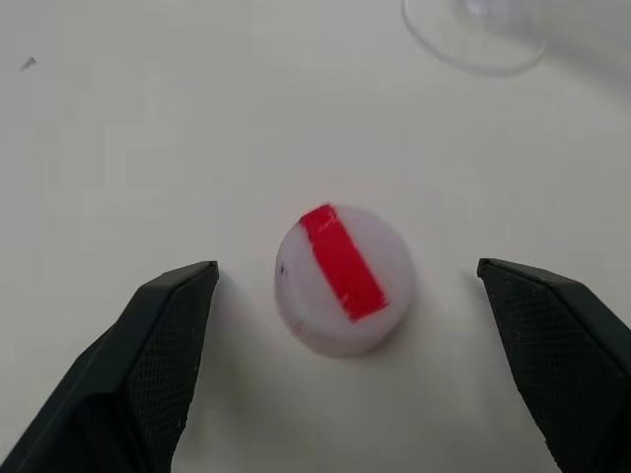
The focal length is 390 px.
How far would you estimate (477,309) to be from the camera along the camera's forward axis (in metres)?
0.101

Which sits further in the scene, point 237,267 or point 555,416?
point 237,267

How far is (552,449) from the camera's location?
7.1 centimetres

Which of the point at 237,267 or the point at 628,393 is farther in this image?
the point at 237,267

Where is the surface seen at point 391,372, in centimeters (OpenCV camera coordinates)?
(2.0, 3.2, 9.4)

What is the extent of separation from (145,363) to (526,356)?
0.242 ft

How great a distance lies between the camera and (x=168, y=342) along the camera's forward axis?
69mm

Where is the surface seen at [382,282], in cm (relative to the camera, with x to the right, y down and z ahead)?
(1.6, 1.0, 8.8)

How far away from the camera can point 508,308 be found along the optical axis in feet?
0.290

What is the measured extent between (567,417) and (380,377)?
0.126 feet

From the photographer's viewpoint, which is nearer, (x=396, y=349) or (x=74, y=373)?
(x=74, y=373)

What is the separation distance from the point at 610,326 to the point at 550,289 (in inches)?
0.44

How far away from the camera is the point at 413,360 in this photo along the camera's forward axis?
0.095 meters

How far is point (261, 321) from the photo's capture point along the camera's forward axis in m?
0.096

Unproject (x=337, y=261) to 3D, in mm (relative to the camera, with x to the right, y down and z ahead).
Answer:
(6, 5, 87)

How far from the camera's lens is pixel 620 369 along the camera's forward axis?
57 millimetres

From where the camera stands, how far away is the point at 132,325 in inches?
2.54

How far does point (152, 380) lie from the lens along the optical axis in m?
0.063

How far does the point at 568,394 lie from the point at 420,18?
16.9cm
